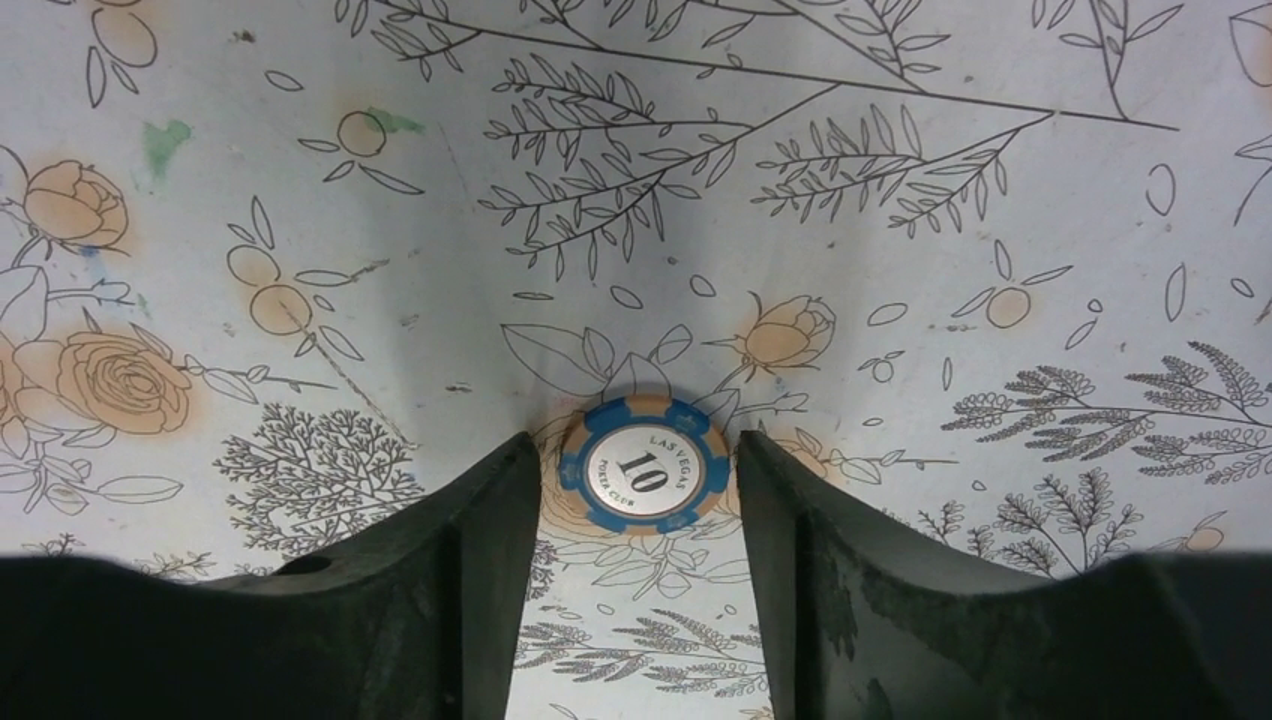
Could a parallel gripper set to 2 centimeters close around the poker chip? Reply YES or NO.
NO.
How far is the poker chip from where the picture was taken?
15.0 centimeters.
